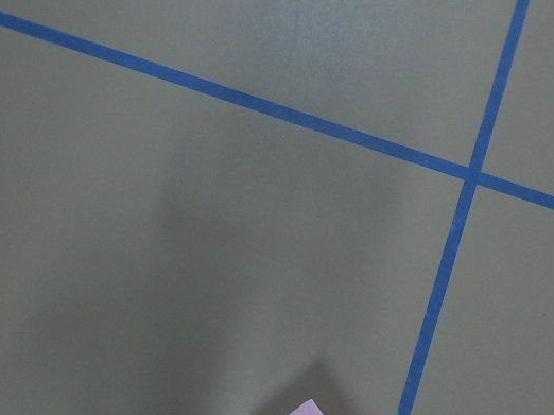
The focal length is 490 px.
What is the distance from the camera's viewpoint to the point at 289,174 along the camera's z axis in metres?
0.359

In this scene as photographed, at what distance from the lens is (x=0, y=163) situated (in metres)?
0.339

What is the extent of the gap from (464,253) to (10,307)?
1.070 ft

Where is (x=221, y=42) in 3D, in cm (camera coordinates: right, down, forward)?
(-4.1, -12.2, 36.3)

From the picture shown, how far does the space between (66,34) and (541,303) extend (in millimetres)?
401

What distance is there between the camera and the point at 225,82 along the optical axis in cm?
36.0

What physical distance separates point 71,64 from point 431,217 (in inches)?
11.22

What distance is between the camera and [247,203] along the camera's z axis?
354mm

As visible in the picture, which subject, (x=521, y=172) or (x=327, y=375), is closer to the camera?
(x=327, y=375)

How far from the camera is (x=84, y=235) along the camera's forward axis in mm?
340

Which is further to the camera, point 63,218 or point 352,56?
point 352,56

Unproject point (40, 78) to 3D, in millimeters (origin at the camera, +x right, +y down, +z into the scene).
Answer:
(-169, -93, 347)

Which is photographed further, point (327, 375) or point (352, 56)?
point (352, 56)

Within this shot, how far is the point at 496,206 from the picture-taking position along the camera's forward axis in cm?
37.2

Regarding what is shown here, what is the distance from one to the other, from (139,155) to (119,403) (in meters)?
0.174

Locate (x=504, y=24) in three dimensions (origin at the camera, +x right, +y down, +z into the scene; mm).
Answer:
(176, -141, 387)

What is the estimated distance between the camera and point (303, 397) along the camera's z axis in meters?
0.344

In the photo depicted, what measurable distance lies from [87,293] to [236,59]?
0.199m

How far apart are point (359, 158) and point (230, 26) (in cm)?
13.7

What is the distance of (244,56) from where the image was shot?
0.364 metres

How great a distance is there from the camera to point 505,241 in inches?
14.57
